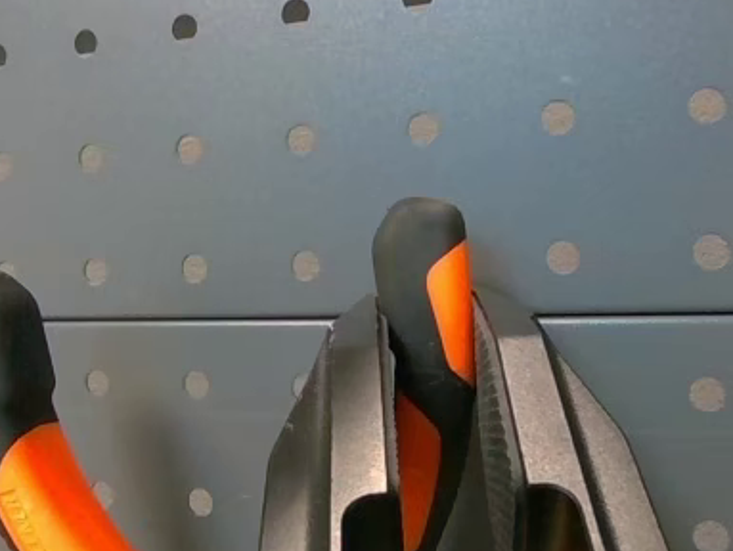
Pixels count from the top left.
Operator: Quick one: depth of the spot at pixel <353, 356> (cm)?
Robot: Roughly 10.2 centimeters.
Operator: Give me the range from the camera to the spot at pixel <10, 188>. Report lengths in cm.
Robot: Roughly 16.3 centimeters.
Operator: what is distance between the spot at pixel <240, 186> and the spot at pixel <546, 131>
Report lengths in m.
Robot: Around 0.058 meters.
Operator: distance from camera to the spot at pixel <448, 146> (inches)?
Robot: I'd estimate 5.2 inches.
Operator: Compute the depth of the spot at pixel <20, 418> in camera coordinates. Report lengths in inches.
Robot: It's about 4.2 inches away.
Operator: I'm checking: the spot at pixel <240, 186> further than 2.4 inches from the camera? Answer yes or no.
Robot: yes
